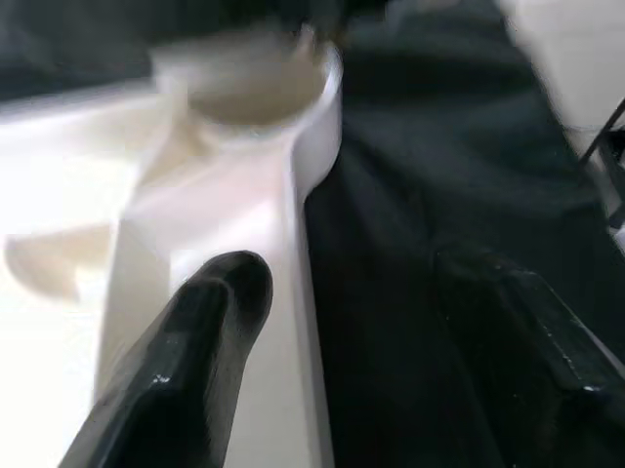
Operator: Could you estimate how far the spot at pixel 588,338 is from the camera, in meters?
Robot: 0.060 meters.
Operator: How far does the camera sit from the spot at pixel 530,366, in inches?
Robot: 2.4 inches.
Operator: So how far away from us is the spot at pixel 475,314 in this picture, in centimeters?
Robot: 7.5 centimeters.
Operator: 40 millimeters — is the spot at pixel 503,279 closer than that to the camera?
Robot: No.
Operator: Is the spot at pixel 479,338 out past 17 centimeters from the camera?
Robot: No.
